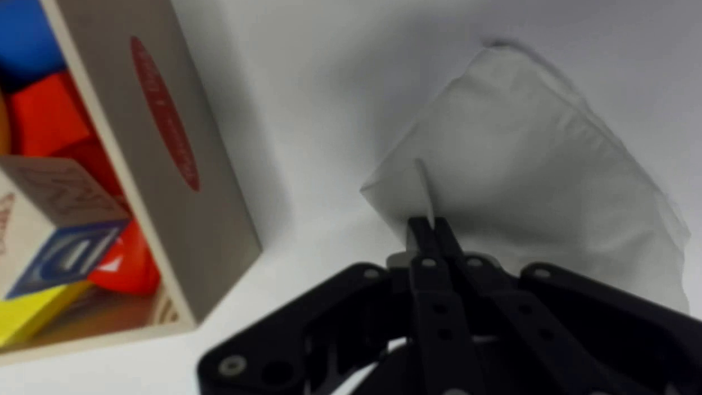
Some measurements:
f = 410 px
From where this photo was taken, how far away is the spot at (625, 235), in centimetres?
16.7 cm.
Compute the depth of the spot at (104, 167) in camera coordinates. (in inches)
Around 5.8 in.
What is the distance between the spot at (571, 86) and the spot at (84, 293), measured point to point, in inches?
Close to 7.9 in.
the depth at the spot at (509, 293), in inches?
The spot at (509, 293) sits about 4.1 in away.
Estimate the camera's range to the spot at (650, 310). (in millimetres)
Roughly 103 mm from the viewpoint.
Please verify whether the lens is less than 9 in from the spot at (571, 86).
yes
